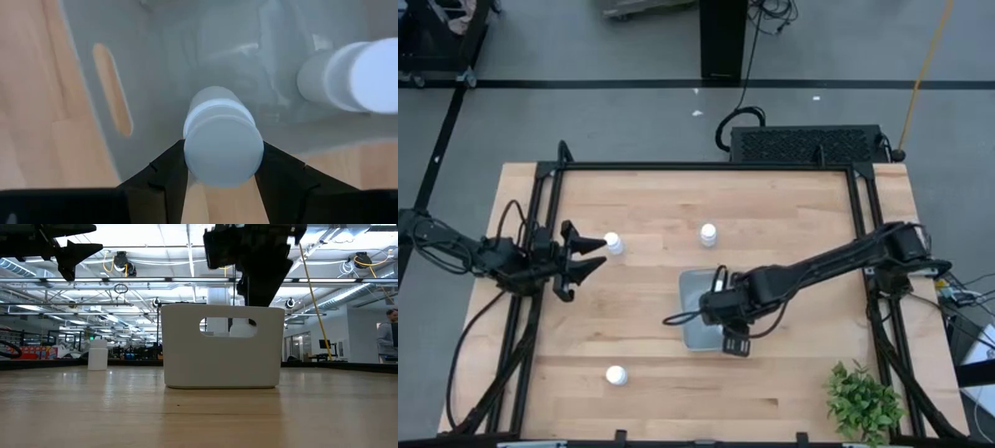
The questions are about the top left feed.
Operator: In the wrist camera, up or down from the end effector centerline, how far is the white pill bottle at <222, 135>, in mm? Return JSON. Use signs: + is down.
Robot: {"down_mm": -17}
